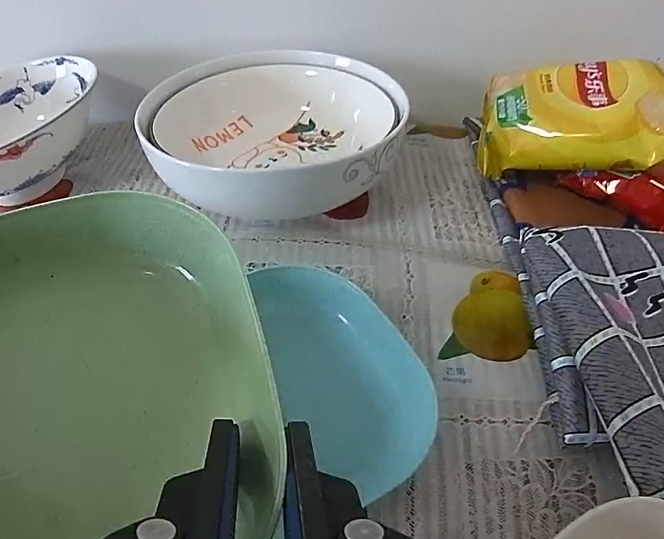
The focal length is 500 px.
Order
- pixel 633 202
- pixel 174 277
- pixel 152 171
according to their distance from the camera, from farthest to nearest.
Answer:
1. pixel 152 171
2. pixel 633 202
3. pixel 174 277

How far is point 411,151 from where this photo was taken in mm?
423

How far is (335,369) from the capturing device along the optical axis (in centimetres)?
25.9

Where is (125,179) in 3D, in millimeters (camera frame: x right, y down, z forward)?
(-170, -78, 385)

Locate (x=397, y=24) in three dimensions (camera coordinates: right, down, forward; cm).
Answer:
(6.5, -22.3, 41.3)

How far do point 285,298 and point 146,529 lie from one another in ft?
0.70

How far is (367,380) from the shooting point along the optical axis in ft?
0.83

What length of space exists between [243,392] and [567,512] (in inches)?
7.39

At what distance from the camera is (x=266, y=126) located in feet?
1.36

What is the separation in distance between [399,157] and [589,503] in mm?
303

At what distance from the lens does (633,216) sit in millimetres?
362

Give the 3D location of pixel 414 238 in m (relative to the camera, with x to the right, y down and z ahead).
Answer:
(0.058, -0.022, 0.345)

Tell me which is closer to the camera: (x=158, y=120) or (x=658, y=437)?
(x=658, y=437)

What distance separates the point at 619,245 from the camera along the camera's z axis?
28.3 cm

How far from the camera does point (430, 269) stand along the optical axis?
316mm

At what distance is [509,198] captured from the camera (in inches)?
14.35

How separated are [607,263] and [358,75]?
0.798 ft

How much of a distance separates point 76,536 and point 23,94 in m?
0.45

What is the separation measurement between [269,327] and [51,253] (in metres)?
0.14

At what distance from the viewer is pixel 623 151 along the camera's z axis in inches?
12.32

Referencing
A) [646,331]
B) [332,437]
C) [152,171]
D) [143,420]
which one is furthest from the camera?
[152,171]

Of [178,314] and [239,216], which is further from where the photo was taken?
[239,216]
